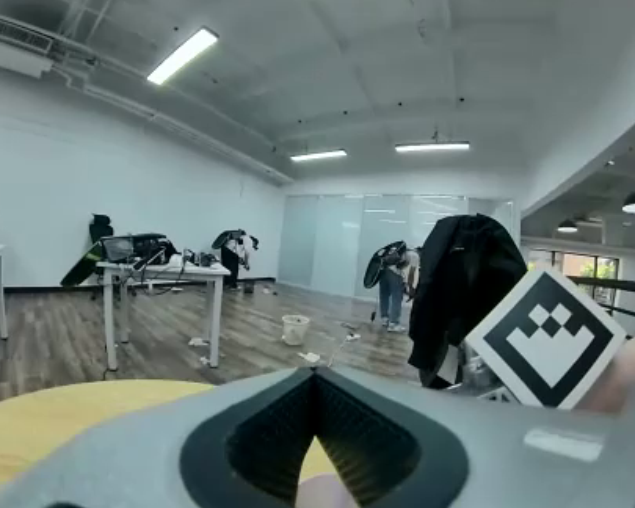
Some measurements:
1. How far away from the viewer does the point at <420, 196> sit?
The point at <420, 196> lies at roughly 455.7 cm from the camera.
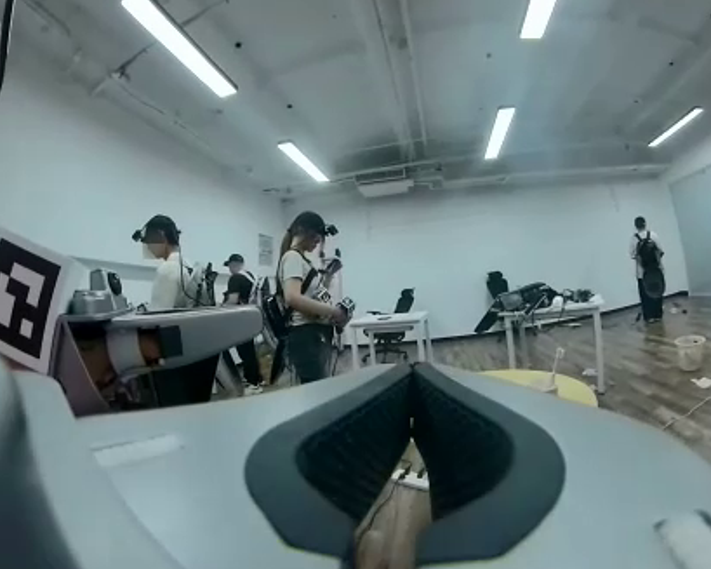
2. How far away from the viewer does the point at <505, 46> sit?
The point at <505, 46> lies at roughly 186.9 cm from the camera.
